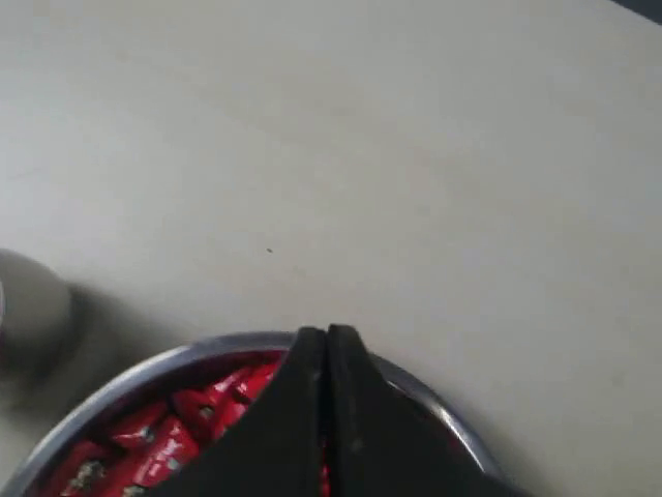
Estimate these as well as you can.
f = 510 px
Of the point at (501, 118) and the point at (503, 428), the camera is farther from the point at (501, 118).
The distance of the point at (148, 193) from the point at (501, 118) is about 21 cm.
The distance of the point at (589, 149) from the point at (445, 100) is about 9 cm.
Measured from the camera, the point at (445, 100) is 31 cm away.
